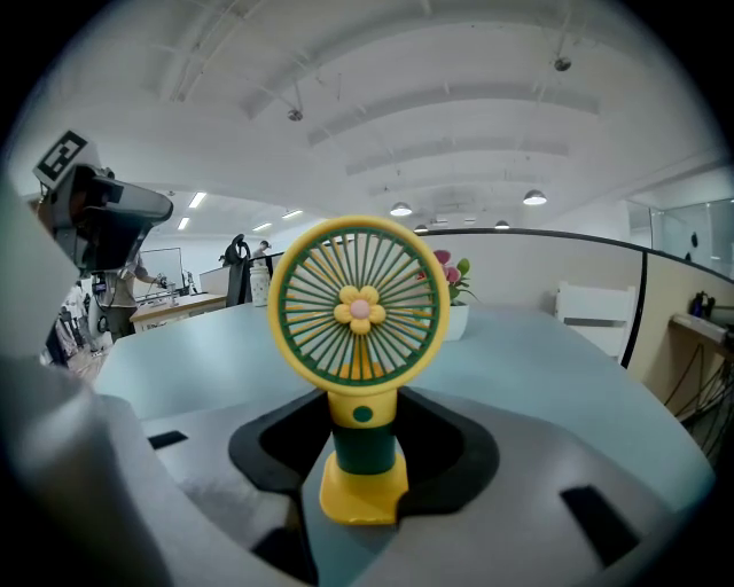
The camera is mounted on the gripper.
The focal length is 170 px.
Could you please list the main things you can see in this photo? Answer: I can see a small fan, a potted plant, a table, a white chair, gripper jaws, ceiling lamps and a person in the background.
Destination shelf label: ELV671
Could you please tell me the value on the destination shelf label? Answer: The destination shelf label is ELV671.
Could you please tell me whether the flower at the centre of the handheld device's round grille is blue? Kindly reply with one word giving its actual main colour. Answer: Yellow
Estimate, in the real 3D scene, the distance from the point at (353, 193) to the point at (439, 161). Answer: 248 cm
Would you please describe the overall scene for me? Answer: This is a wide, fisheye view of a bright indoor workspace with a white ceiling and hanging lamps. A small fan stands on a pale blue-green table between the jaws of a gripper, with a potted plant behind it. Partitions, a white chair and other work areas can be seen further back.
